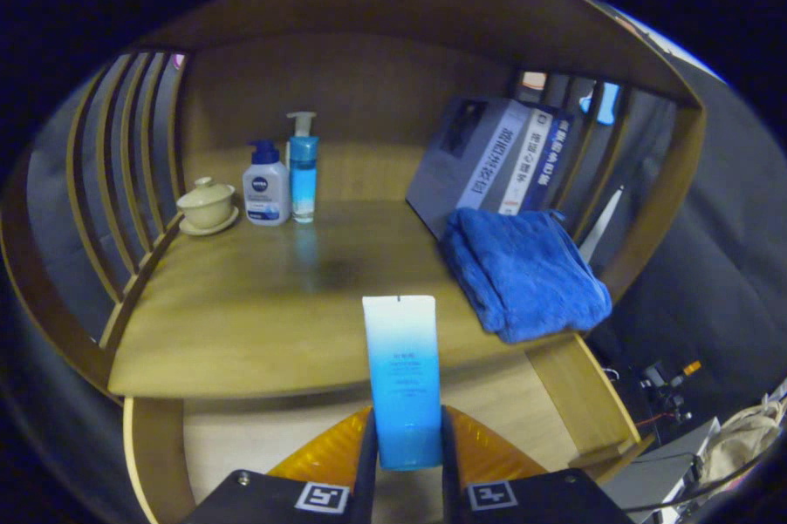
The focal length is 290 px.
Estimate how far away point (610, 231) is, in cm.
88.2
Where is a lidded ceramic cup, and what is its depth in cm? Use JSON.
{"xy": [206, 206], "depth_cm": 27.3}
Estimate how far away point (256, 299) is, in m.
0.25
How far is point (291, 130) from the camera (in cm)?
31.9
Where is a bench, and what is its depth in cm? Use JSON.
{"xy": [256, 311], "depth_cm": 24.0}
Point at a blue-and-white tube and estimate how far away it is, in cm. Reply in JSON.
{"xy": [403, 377], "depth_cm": 12.8}
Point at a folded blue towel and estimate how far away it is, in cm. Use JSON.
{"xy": [522, 275], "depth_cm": 26.1}
